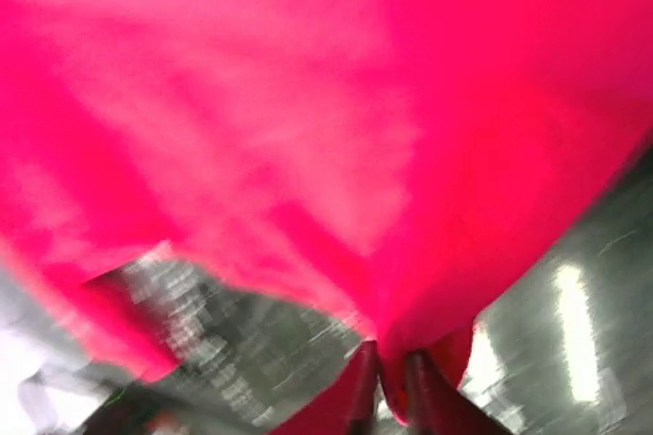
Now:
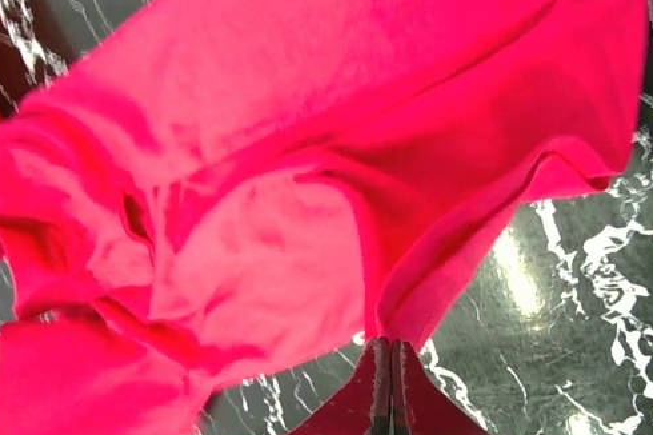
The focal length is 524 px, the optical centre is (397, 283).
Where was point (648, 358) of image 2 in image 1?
out of view
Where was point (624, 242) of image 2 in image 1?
out of view
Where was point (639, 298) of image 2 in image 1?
out of view
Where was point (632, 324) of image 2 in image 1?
out of view
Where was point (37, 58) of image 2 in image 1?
out of view
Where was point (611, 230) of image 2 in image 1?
out of view
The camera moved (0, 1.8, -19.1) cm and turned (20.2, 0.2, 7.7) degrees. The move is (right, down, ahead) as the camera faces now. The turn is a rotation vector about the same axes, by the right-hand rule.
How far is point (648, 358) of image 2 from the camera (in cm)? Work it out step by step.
Match in image 1: out of view, so can't triangulate
Depth: about 28.7 cm
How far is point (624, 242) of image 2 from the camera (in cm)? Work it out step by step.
Match in image 1: out of view, so can't triangulate
Depth: about 26.2 cm
